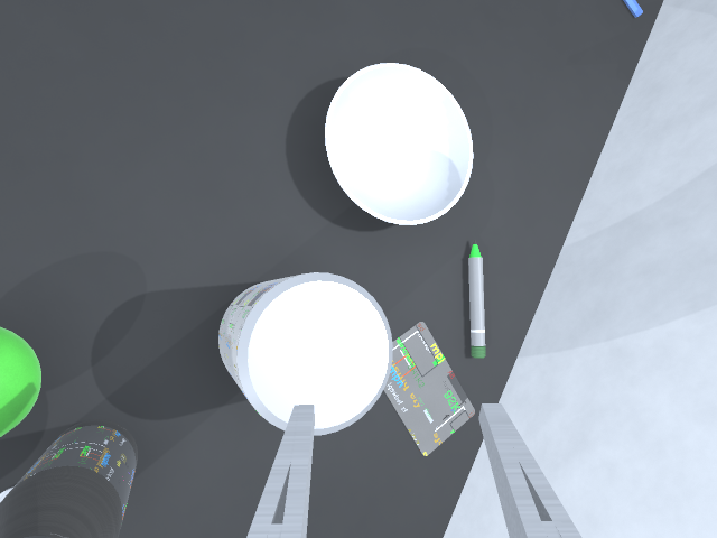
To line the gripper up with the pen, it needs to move 8.5 cm right.
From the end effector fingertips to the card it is 25.6 cm.
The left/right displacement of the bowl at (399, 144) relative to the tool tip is 2.5 cm right.
